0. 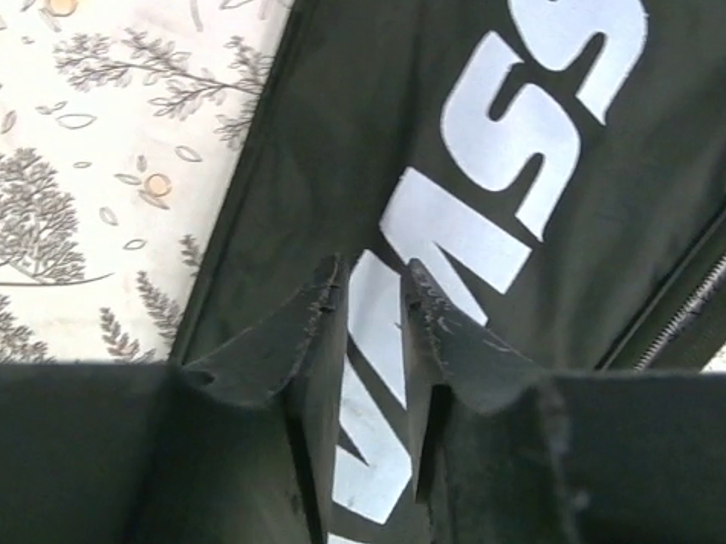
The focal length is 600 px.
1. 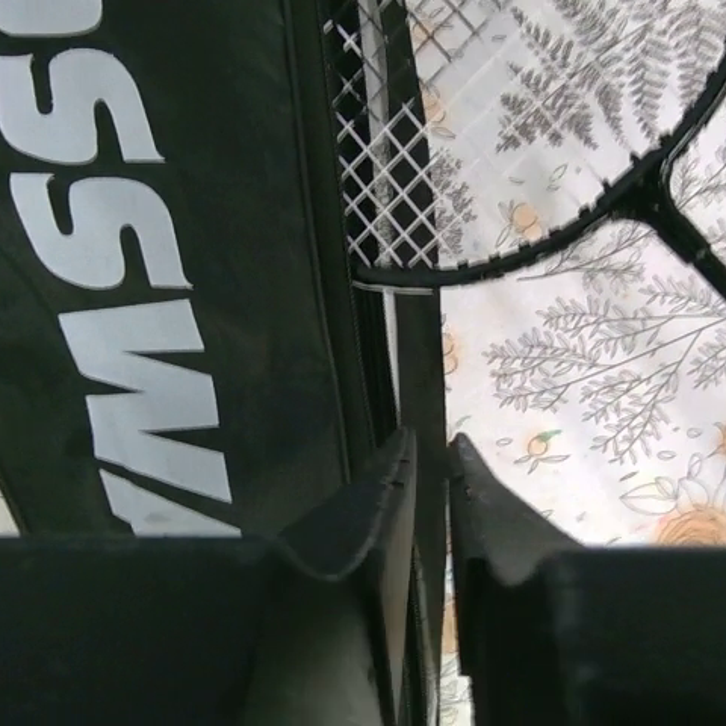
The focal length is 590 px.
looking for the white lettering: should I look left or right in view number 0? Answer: Right
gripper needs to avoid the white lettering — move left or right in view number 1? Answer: Right
